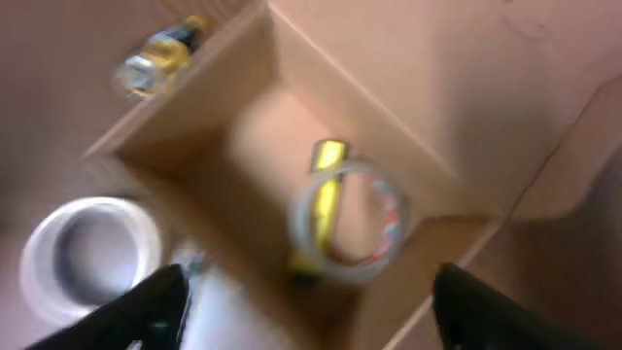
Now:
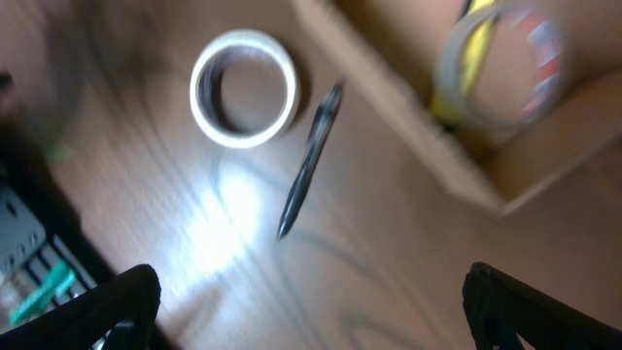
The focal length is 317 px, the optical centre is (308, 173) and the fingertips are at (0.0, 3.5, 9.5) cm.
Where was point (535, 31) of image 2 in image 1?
[376, 183]
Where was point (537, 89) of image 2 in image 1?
[387, 232]
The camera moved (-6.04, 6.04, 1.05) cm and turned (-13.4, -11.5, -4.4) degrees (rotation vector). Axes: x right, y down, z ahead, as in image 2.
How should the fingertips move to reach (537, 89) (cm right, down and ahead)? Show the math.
Match in image 1: (387, 232)
Lens distortion: small
With the camera's turn undone = (387, 232) rotated by (13.4, 11.5, 4.4) degrees = (455, 167)
Disparity in x = 455 - 537 = -82 px
Pixels from centre = 455 - 308 = 147 px
Depth = (focal length × move right - pixels from centre × move ahead) / disparity = (317 × (-6.04) - 147 × 1.05) / (-82) = (-1914.68 - 154.35) / (-82) = -2069.03 / (-82) = 25.2 cm
Right of the camera ≈ 18.6 cm
Down from the camera ≈ -6.7 cm
From the fingertips = (right, down, depth) - fingertips = (18.6, -6.7, 25.2) - (0.0, 3.5, 9.5) = (18.6, -10.2, 15.7) cm
Would closing now pinch that exact spot? no
